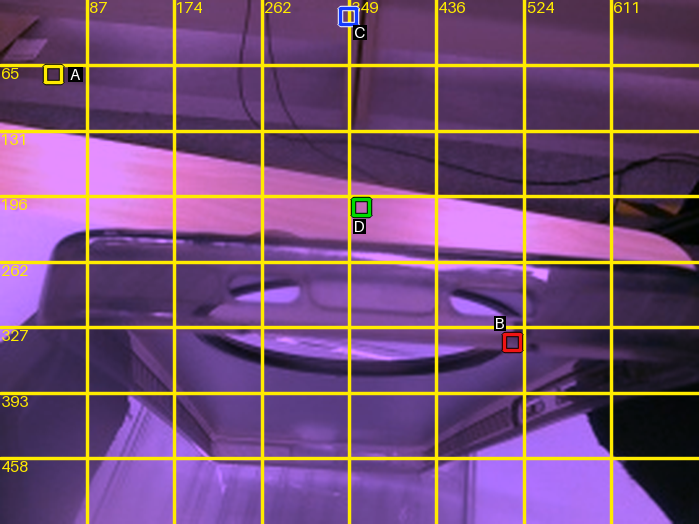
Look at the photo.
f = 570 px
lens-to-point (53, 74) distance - 176.2 centimeters
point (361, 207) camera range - 37.3 centimeters
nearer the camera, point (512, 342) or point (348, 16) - point (512, 342)
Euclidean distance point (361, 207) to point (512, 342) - 31.4 centimeters
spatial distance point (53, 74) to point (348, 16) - 103.9 centimeters
